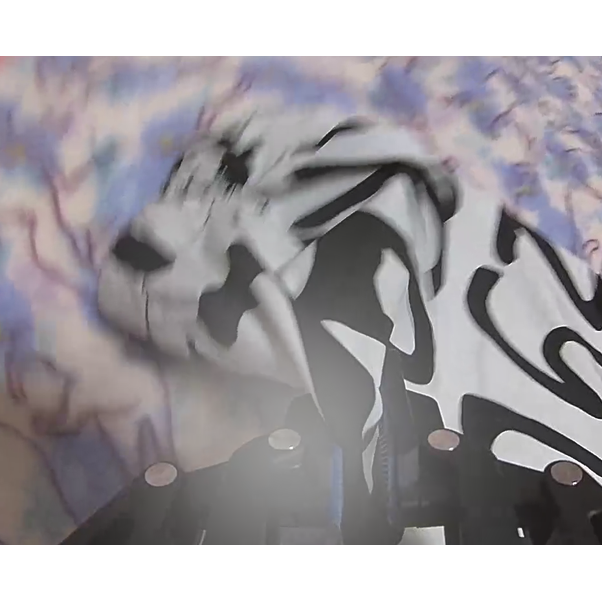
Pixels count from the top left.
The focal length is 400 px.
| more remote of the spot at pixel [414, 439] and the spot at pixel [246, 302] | The spot at pixel [246, 302] |
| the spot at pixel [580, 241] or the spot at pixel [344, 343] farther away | The spot at pixel [580, 241] |
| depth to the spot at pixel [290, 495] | 6.8 cm |
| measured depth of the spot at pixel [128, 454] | 11.9 cm |
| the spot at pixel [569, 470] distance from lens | 5.9 cm |
